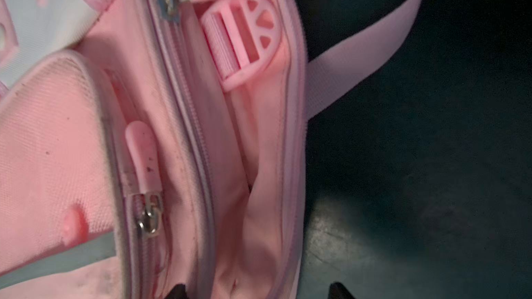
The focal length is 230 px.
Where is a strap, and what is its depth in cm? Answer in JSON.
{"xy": [339, 69], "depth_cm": 11.4}
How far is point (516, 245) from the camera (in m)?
0.10
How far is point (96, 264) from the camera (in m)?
0.11
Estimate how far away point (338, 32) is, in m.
0.12
